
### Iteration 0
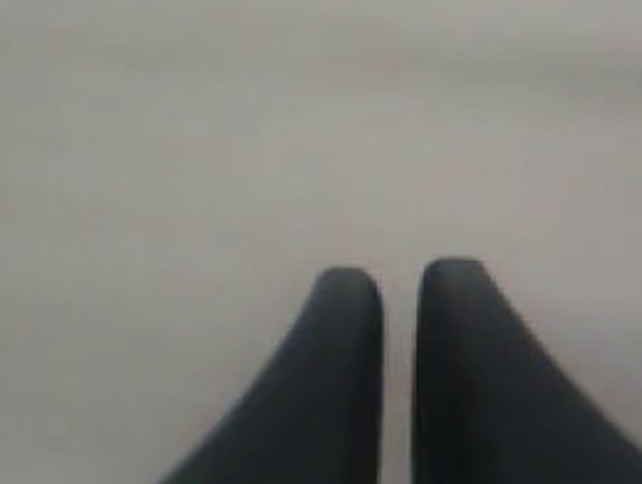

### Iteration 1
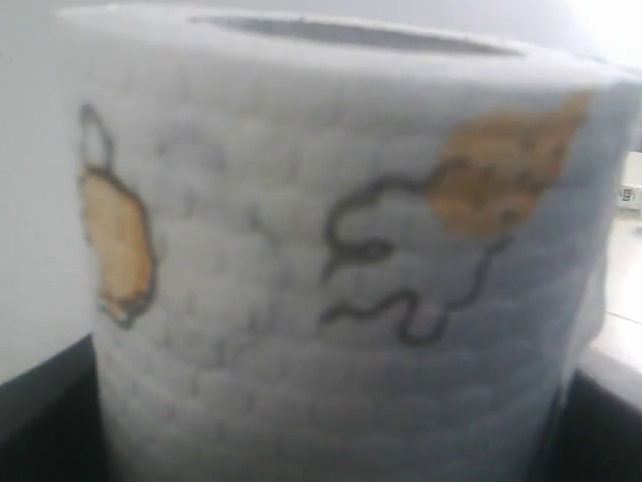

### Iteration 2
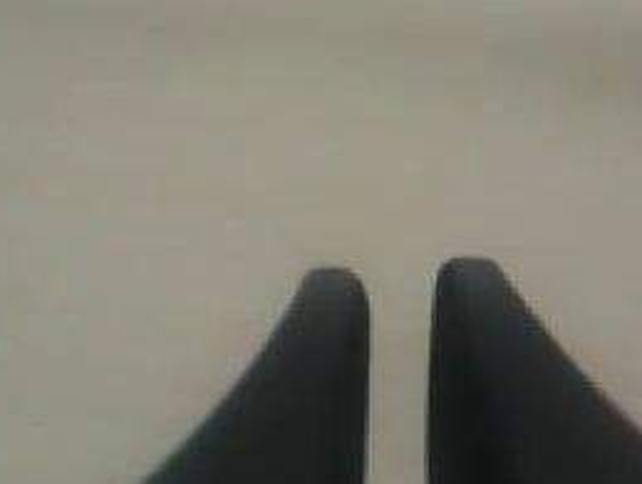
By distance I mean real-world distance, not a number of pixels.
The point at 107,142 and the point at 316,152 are 76 millimeters apart.
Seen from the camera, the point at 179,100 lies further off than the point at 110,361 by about 103 millimeters.
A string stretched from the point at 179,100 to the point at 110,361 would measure 136 millimeters.
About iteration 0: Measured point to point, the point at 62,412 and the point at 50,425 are 5 millimeters apart.
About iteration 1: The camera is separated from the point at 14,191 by 414 millimeters.
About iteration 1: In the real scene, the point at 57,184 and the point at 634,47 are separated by 1723 millimeters, point to point.
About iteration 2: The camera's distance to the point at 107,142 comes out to 450 millimeters.
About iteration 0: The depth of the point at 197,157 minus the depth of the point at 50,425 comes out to 100 millimeters.
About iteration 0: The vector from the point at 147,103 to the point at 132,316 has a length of 123 millimeters.
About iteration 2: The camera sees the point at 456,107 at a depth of 475 millimeters.
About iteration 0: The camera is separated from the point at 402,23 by 545 millimeters.
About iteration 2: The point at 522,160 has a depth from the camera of 451 millimeters.
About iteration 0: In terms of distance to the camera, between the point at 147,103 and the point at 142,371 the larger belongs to the point at 147,103.
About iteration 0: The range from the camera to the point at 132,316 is 393 millimeters.
